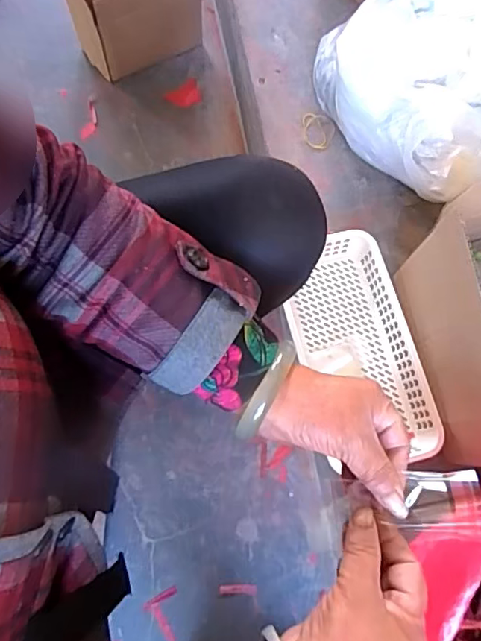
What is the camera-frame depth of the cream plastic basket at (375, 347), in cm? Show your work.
Edge pixels: (328, 234), (410, 461)
True span parallel to the image plane: about 29.0 cm
Apparent span = sqrt((410 - 328)^2 + (461 - 234)^2) = 241 px
Focal length: about 530 px
Distance from the camera = focal length * true span / apparent span = 530 * 29.0 / 241 = 63.8 cm
